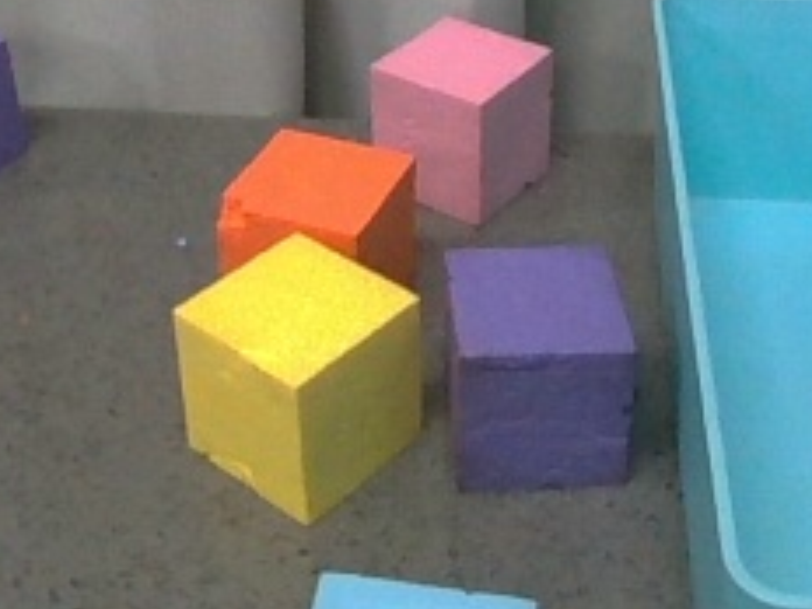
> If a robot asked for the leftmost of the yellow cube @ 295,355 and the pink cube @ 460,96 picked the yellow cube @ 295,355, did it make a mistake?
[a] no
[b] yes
[a] no
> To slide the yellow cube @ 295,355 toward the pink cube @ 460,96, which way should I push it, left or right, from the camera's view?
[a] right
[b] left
[a] right
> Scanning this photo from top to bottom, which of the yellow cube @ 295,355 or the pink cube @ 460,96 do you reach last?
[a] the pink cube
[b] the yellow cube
[b] the yellow cube
